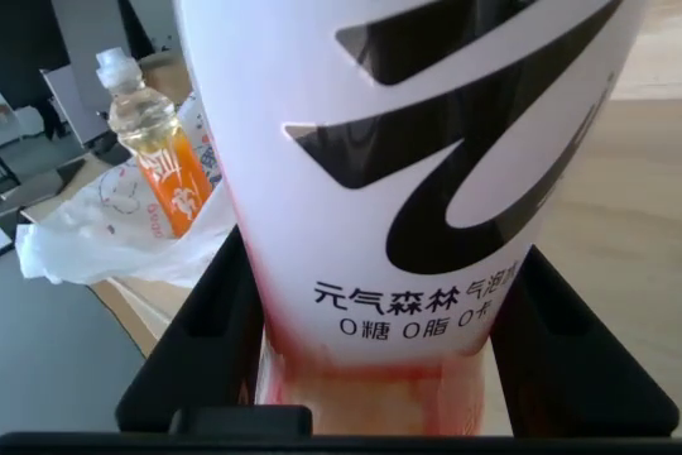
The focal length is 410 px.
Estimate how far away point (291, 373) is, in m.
0.09
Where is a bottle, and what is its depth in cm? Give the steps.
Location: (143, 120)
Edge pixels: (130, 150), (179, 121)
Size in pixels = √((179 − 130)² + (150 − 121)²) = 57 px
Real size ≈ 6.0 cm
Distance from the camera = focal length × real size ÷ size in pixels = 410 × 6.0 ÷ 57 = 43.2 cm
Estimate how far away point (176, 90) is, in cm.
90.5
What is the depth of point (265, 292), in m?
0.08
